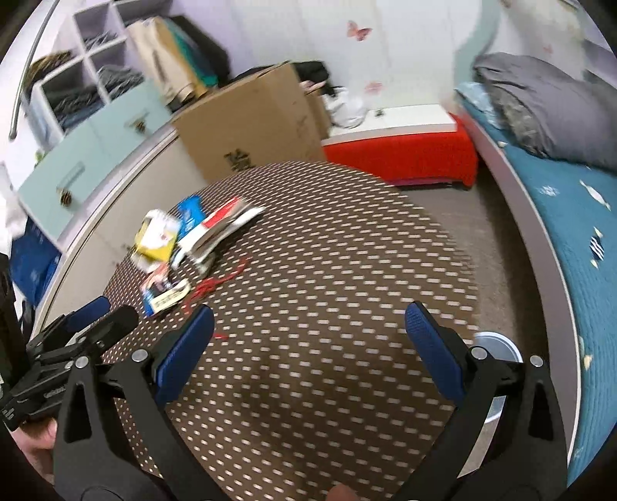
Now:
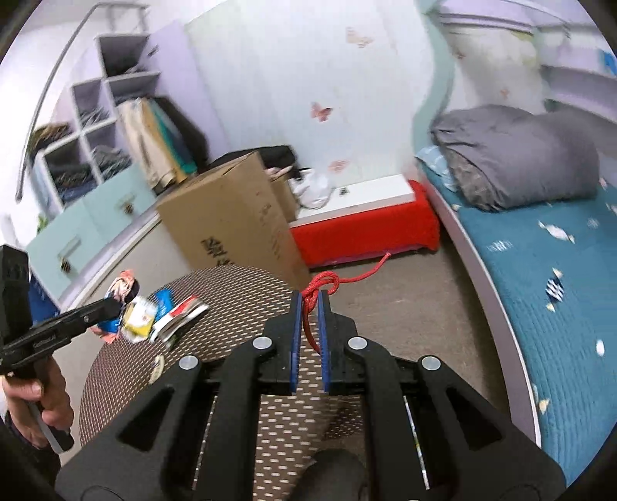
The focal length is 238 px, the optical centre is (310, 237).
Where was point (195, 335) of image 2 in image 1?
[244, 250]
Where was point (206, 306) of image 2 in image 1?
[260, 209]
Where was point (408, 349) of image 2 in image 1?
[442, 284]
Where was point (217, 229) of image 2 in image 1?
[245, 141]
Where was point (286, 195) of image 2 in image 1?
[320, 110]
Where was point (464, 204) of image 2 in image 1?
[511, 143]
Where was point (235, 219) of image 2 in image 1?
[269, 127]
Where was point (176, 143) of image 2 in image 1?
[195, 57]
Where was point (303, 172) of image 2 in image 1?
[337, 90]
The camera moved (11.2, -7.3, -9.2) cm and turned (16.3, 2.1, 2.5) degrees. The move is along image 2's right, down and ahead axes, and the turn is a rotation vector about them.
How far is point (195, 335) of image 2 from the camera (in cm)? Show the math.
In image 1: (244, 250)
Lens distortion: too large to triangulate
Depth ≈ 34.1 cm
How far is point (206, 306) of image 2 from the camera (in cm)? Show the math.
In image 1: (260, 209)
Lens distortion: too large to triangulate
Depth ≈ 38.2 cm
